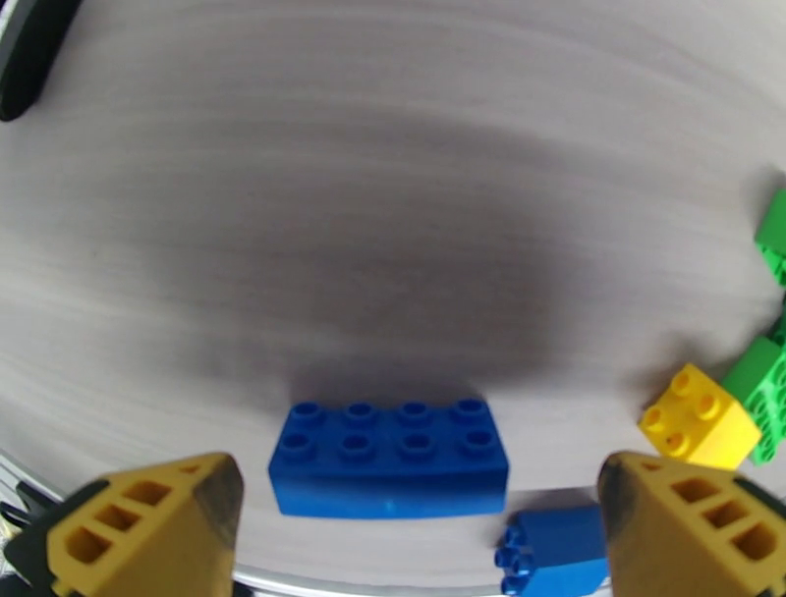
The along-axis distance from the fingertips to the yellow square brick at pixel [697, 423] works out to 13 millimetres.
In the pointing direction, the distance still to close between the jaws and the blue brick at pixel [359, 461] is 9 millimetres.
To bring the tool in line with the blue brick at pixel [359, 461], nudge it left.
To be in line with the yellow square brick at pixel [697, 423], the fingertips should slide 94 millimetres right.
